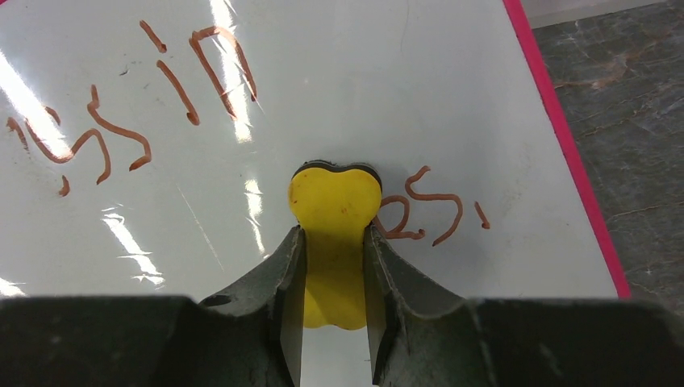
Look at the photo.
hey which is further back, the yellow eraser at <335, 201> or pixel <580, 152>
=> Pixel <580, 152> is more distant.
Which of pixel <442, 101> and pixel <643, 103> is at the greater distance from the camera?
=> Pixel <643, 103>.
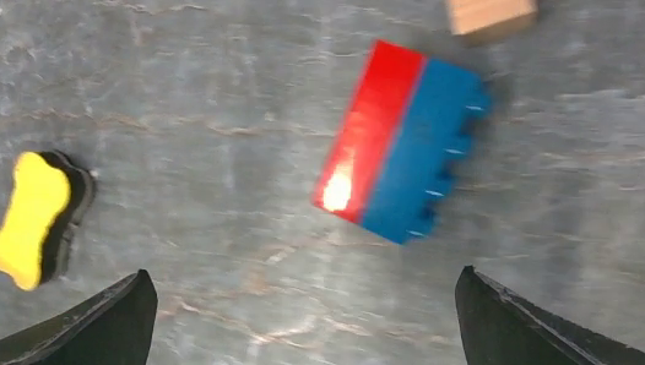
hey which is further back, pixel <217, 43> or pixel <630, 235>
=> Pixel <217, 43> is more distant.
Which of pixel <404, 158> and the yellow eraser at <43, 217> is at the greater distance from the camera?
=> The yellow eraser at <43, 217>.
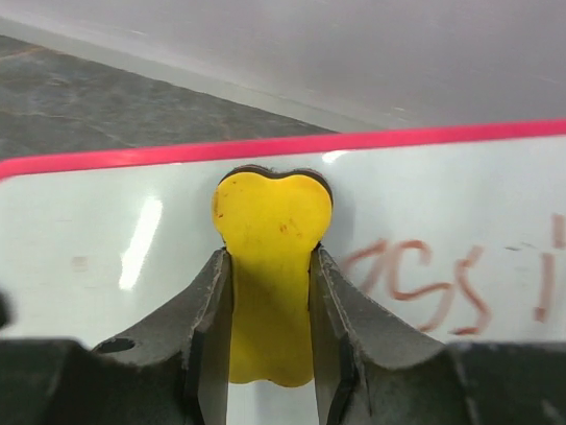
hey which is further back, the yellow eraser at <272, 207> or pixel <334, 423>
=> The yellow eraser at <272, 207> is more distant.
